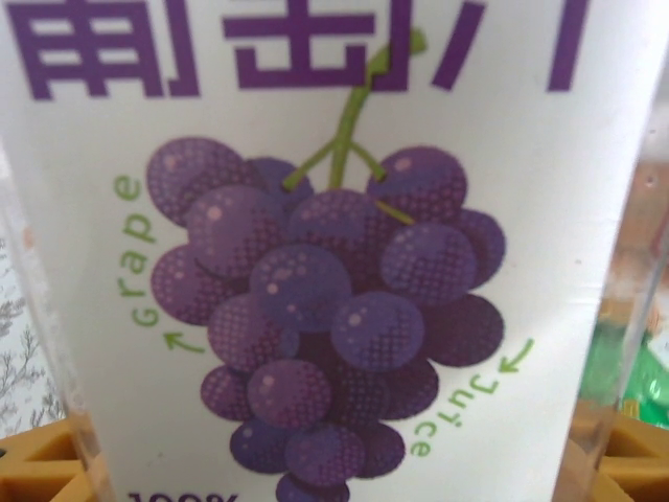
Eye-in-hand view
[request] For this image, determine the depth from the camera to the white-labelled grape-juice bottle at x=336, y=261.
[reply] Maybe 51 millimetres.
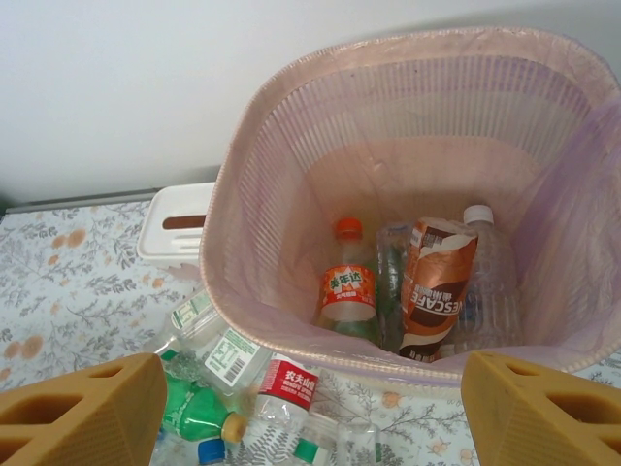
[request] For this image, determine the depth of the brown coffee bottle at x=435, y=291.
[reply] Maybe 332 millimetres.
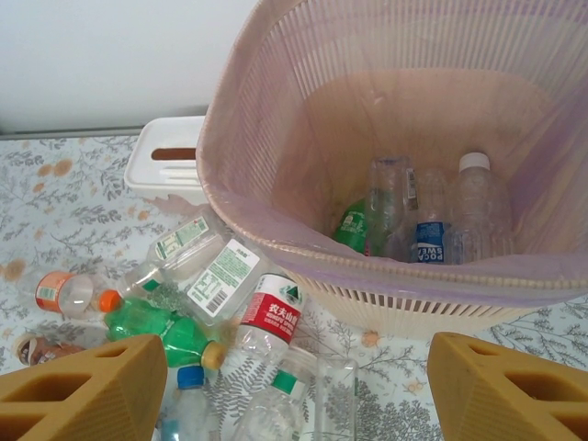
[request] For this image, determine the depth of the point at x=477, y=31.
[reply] Maybe 289 millimetres.
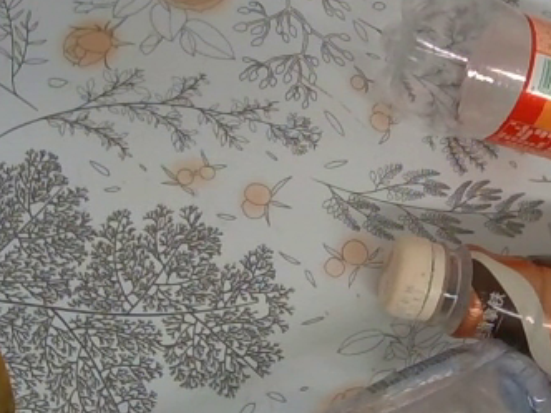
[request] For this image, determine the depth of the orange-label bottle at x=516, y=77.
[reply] Maybe 249 millimetres.
